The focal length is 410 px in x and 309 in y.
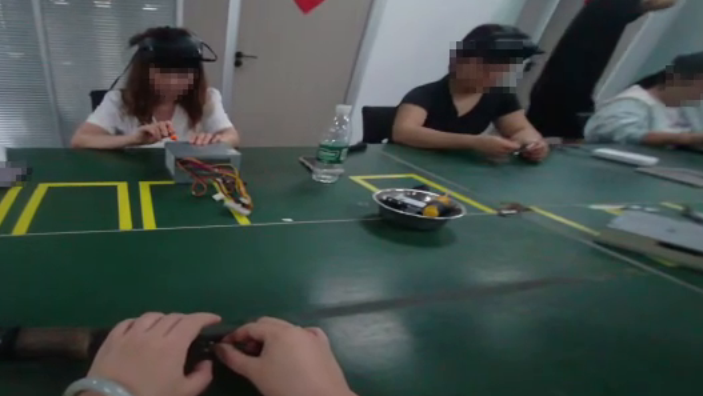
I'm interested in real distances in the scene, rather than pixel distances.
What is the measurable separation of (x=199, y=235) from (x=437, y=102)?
4.145 ft

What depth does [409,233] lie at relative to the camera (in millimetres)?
819

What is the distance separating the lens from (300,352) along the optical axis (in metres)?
0.360

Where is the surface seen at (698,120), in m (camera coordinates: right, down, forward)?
(1.421, -0.434, 2.459)

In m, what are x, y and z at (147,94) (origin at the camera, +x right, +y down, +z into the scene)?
(-0.561, -0.396, 1.071)

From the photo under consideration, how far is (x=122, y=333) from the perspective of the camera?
1.040ft

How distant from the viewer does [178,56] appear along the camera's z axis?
105.0 cm

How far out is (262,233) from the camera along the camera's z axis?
708mm

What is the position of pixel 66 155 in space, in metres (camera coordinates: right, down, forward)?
(-0.722, -0.155, 0.913)

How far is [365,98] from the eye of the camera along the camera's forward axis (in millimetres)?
3212

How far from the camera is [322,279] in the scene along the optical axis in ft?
1.982

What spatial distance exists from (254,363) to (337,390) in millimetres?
73

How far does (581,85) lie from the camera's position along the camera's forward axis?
2879mm

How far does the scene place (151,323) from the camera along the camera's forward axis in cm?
33.1
